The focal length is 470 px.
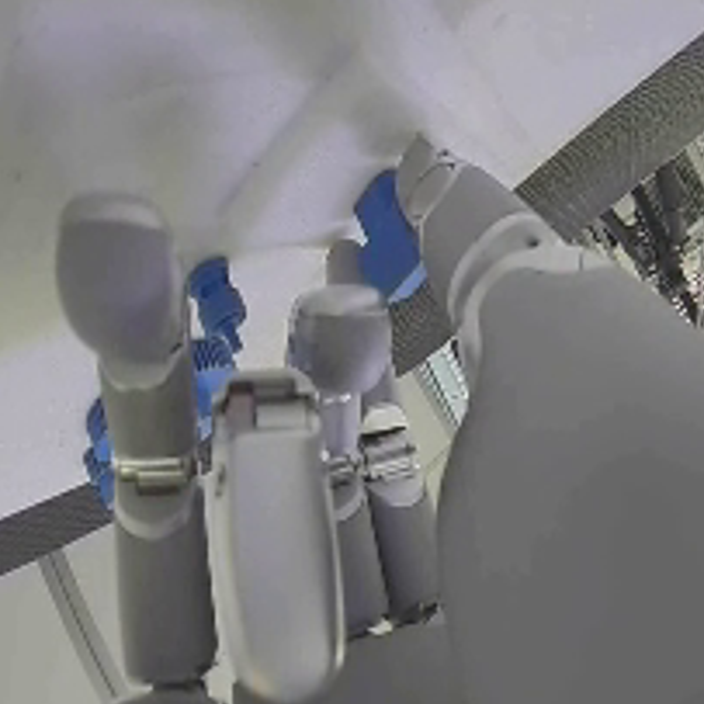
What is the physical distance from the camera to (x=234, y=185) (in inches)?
4.40

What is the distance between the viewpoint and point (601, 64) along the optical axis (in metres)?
0.150

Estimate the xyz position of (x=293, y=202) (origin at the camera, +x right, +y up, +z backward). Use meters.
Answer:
(-0.017, 0.034, -0.133)

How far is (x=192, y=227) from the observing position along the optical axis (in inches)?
4.57

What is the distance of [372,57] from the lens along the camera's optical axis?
0.097 m

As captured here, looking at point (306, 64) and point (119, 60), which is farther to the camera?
point (306, 64)

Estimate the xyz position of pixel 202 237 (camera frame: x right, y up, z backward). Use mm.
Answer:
(-40, 24, -123)

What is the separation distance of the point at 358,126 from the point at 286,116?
0.024 metres

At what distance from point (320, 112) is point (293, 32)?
2.5 centimetres

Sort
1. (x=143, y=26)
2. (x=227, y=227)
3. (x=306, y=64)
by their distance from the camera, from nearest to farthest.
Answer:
(x=143, y=26), (x=306, y=64), (x=227, y=227)

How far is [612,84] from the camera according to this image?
0.172 m

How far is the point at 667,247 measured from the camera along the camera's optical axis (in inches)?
25.13

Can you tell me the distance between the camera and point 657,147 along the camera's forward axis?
37.7 cm

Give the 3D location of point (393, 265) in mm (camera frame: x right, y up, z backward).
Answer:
(12, 21, -140)

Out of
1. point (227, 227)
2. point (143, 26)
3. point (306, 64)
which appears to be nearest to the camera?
point (143, 26)

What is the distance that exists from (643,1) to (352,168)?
0.109 meters

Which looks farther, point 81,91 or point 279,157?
point 279,157

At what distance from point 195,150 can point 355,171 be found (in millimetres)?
54

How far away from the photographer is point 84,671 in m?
0.929

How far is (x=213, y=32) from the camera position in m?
0.072

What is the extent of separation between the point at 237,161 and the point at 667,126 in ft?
1.299

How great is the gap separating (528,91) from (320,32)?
9.3 cm
